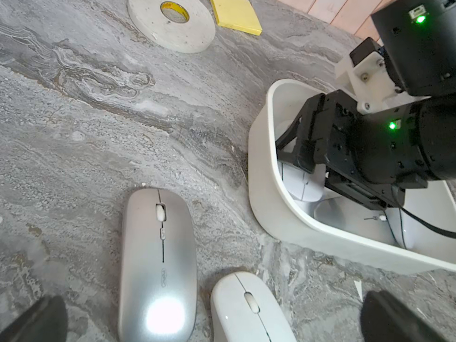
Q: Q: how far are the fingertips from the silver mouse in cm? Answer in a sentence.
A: It measures 13.6 cm.
